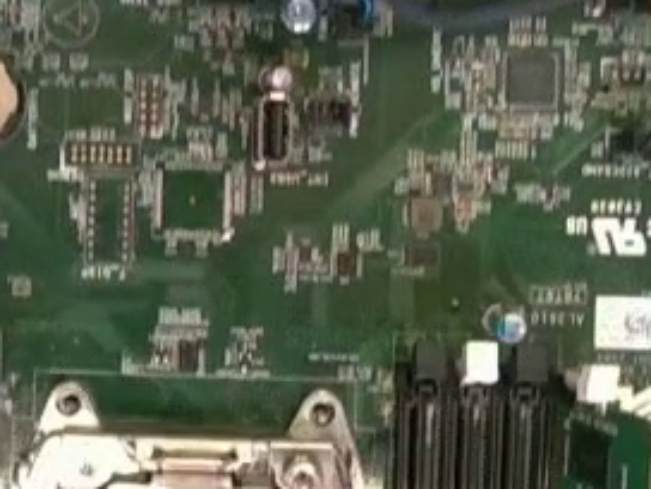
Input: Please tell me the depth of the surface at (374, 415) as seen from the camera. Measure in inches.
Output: 8.5 inches
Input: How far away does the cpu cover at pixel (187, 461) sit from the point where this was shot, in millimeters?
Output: 204 millimeters
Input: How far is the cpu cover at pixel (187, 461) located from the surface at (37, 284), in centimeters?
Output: 5.0 centimeters
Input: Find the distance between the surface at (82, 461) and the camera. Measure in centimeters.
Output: 20.1 centimeters
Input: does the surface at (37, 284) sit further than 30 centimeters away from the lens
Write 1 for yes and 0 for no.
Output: 0
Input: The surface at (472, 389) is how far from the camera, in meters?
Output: 0.206 meters
